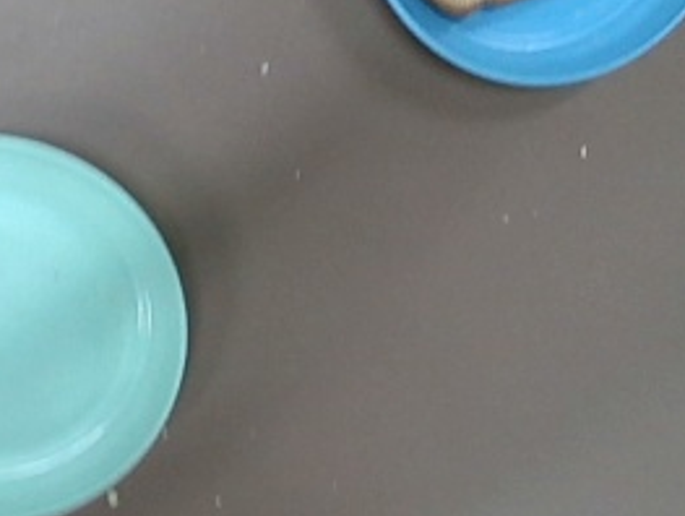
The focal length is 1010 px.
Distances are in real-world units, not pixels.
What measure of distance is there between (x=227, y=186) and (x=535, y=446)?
0.24 metres

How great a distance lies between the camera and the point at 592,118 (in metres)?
0.56

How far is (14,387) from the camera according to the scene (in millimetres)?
495

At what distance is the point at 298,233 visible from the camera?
20.77 inches

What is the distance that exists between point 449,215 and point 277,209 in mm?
93

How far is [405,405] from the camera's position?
0.57 metres

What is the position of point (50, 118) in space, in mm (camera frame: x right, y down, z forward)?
(-142, -68, 478)

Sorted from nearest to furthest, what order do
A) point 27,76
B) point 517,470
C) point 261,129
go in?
point 27,76 → point 261,129 → point 517,470

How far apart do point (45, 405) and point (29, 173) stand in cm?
12.2

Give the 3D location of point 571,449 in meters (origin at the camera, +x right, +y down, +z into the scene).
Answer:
(0.129, 0.111, 0.604)

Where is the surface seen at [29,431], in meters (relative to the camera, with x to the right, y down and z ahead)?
(-0.161, 0.089, 0.502)

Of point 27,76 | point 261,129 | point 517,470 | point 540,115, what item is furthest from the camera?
point 517,470

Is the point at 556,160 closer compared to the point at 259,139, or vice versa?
the point at 259,139

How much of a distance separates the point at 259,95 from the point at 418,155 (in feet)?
0.30

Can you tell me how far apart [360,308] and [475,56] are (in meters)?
0.14

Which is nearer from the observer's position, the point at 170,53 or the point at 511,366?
the point at 170,53

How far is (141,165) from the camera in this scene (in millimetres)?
496

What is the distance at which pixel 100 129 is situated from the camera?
1.594ft

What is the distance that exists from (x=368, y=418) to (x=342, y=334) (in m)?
0.05

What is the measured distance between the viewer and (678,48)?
0.57 metres

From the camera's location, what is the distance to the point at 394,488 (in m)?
0.58

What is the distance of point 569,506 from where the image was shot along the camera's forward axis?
24.13 inches

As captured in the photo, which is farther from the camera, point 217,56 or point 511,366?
point 511,366
